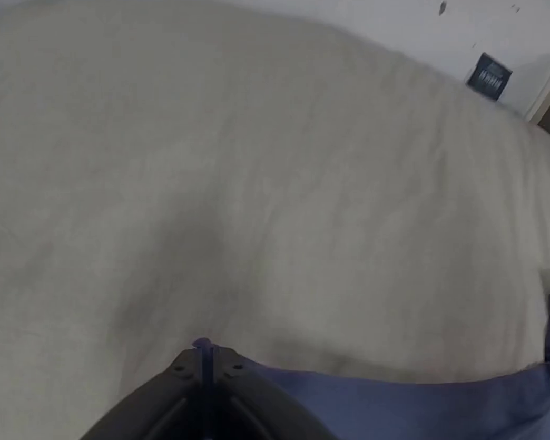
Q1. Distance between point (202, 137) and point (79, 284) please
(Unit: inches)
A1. Around 7.3 in.

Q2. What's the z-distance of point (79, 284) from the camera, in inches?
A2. Around 7.0 in.

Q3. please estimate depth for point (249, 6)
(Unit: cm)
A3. Around 70.3 cm.

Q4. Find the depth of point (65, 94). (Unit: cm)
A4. Around 28.4 cm.

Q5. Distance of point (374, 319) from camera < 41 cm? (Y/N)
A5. Y.

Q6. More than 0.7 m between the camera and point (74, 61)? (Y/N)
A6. N.

